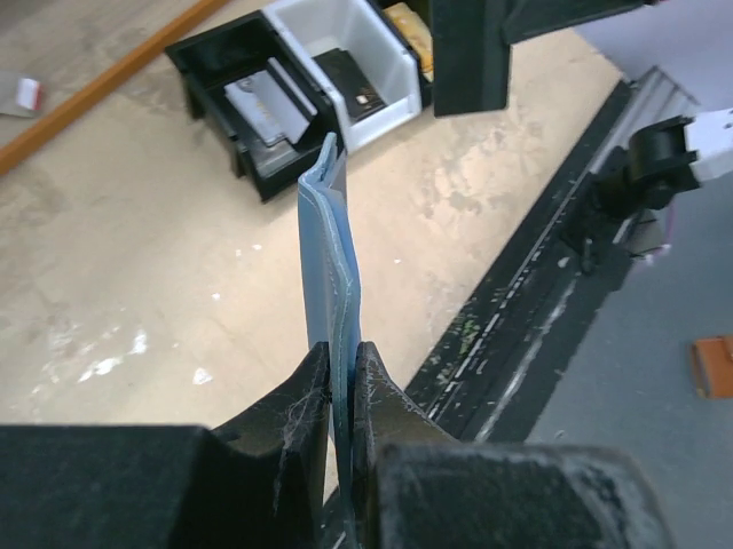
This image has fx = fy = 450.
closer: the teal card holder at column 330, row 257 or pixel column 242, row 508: pixel column 242, row 508
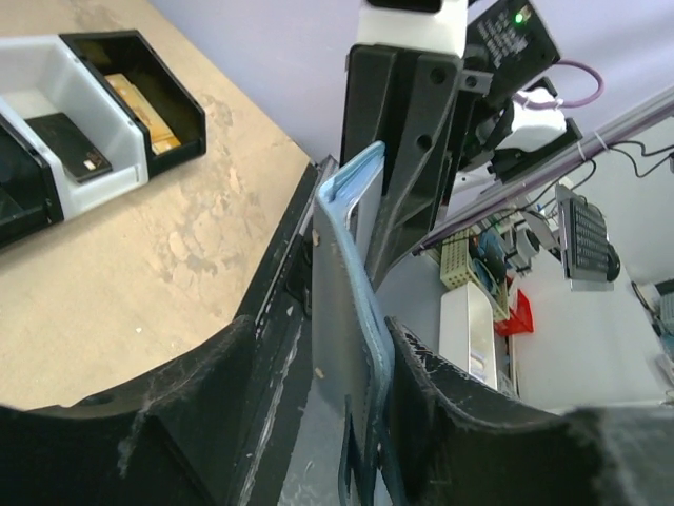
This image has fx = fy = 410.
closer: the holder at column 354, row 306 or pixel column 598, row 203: the holder at column 354, row 306
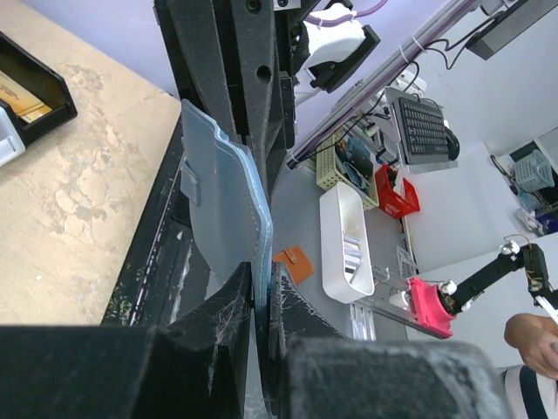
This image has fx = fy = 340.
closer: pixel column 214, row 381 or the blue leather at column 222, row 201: pixel column 214, row 381
